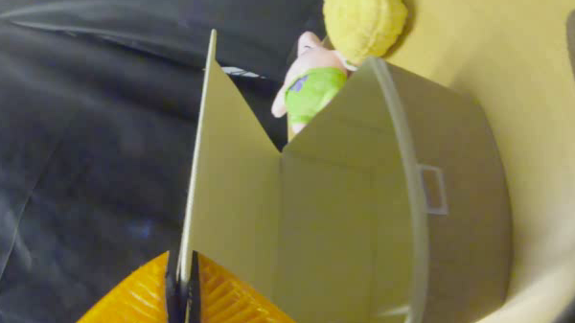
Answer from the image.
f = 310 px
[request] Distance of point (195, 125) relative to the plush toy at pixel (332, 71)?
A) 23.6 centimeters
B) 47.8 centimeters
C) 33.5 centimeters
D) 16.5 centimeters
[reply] B
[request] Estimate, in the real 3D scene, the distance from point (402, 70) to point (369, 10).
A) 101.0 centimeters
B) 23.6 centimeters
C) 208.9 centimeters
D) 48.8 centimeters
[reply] B
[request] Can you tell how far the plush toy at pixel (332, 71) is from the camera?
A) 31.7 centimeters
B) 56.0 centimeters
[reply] B
